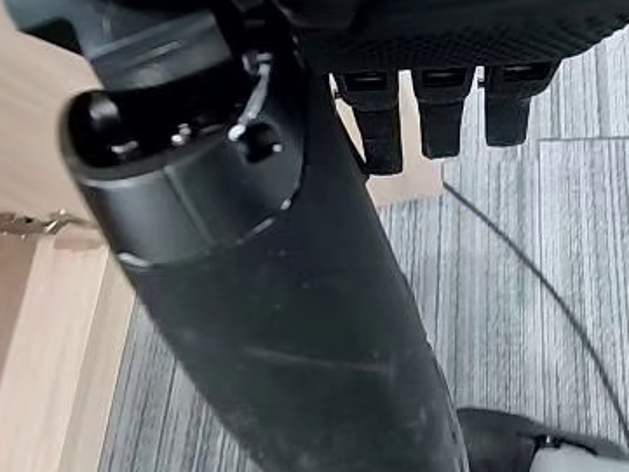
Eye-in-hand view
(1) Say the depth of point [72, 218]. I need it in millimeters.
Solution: The depth is 535 millimeters.
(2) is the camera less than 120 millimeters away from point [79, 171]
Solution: yes
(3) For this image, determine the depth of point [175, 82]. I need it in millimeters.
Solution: The depth is 62 millimeters.
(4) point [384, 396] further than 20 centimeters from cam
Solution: no
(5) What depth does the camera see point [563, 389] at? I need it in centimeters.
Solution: About 54.7 centimeters from the camera.
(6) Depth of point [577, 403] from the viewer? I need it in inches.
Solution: Somewhere near 21.2 inches.
